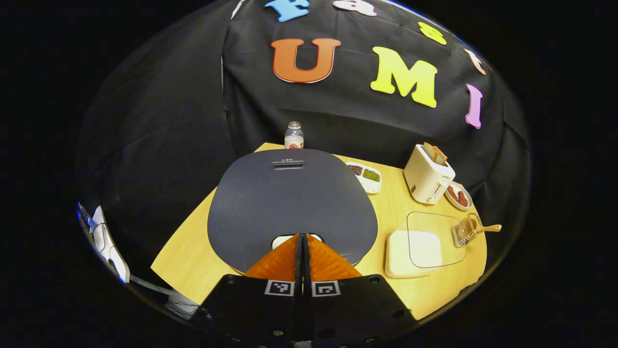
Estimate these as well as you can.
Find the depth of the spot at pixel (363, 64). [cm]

In this image, the depth of the spot at pixel (363, 64) is roughly 44.2 cm.

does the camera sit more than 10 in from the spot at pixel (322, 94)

yes

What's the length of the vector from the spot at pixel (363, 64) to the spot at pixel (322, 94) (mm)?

Going straight from the spot at pixel (363, 64) to the spot at pixel (322, 94) covers 243 mm.

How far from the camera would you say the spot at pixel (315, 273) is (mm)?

The z-distance from the camera to the spot at pixel (315, 273) is 76 mm.

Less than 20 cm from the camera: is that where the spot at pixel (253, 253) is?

yes

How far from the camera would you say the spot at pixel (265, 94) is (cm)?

Relative to the camera, the spot at pixel (265, 94) sits at a depth of 60.1 cm.

